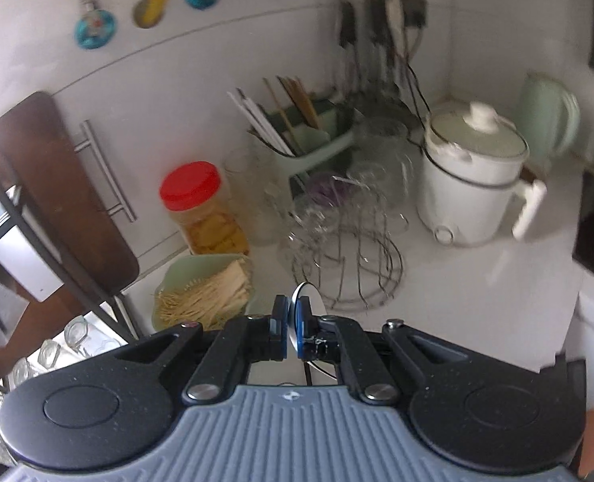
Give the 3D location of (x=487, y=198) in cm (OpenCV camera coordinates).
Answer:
(27.9, -6.0, 37.6)

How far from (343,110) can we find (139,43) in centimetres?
36.6

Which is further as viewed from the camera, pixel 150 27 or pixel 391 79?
pixel 391 79

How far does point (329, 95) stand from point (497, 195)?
337mm

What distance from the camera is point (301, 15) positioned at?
16.45 inches

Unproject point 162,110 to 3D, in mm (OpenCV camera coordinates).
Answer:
(-190, -184, 368)

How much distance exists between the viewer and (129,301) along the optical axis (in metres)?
0.46

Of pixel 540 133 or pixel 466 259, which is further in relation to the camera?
pixel 540 133

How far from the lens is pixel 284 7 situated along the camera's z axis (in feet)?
1.28

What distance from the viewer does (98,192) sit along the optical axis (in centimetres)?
33.1

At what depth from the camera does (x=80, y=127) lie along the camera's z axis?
0.948 ft

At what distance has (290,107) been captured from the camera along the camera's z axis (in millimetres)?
501

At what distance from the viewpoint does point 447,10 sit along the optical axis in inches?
25.67

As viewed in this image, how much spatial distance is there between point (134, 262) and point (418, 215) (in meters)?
0.48

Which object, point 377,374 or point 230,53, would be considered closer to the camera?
point 377,374

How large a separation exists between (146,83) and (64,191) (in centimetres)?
17.9

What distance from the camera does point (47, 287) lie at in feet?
0.76
